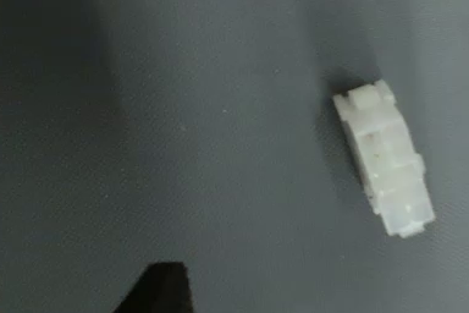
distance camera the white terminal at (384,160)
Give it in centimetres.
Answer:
About 13.9 centimetres.
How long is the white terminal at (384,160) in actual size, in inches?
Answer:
Maybe 1.2 inches.
